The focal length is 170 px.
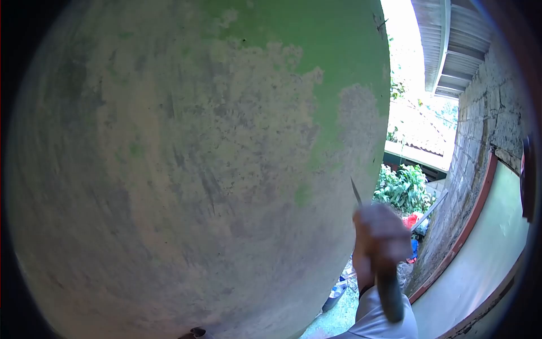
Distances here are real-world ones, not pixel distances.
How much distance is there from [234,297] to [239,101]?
0.319 m

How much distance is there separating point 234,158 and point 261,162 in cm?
3.3

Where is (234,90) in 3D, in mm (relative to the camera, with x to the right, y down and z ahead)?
(-32, -82, 145)

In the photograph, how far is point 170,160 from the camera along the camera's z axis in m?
0.136

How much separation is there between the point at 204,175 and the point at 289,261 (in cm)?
24.2

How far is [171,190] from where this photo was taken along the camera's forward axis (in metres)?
0.145

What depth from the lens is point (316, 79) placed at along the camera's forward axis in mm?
188

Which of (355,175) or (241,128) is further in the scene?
(355,175)

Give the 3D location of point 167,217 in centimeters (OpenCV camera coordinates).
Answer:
(-10.4, 4.0, 15.1)

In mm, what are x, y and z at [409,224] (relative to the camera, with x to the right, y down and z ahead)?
(2314, 759, 2085)

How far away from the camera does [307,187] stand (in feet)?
0.823

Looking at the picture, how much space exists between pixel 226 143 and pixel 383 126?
0.358m

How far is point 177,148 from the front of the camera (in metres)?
0.136

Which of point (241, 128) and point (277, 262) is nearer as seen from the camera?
point (241, 128)

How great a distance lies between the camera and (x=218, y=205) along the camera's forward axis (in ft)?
0.597

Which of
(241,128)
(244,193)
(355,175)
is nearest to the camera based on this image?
(241,128)

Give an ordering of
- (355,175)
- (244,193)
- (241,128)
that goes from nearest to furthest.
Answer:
(241,128) → (244,193) → (355,175)

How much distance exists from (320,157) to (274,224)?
11.8 centimetres

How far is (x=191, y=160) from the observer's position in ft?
0.486

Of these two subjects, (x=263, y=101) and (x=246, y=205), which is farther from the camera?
(x=246, y=205)

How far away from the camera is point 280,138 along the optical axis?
0.193 meters

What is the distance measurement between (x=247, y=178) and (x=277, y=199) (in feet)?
0.187

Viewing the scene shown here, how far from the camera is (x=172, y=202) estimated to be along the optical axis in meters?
0.150
